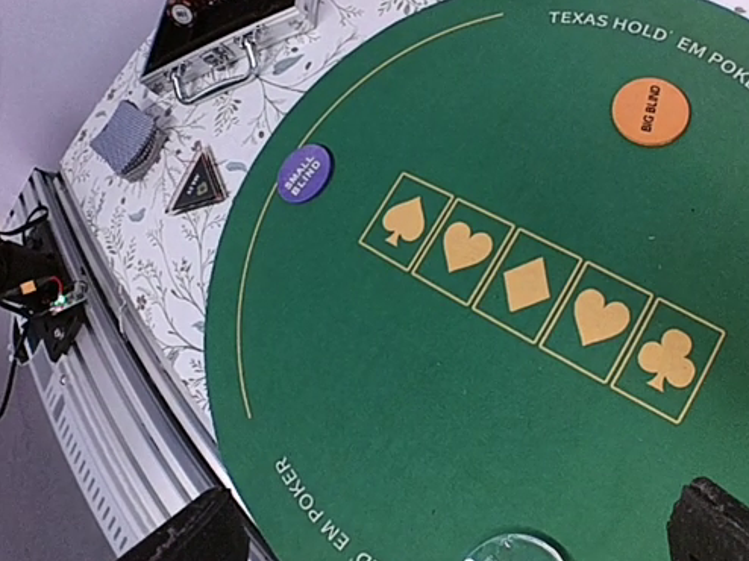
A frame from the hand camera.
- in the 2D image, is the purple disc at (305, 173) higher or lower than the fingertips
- higher
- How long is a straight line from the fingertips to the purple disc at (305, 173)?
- around 12.3 in
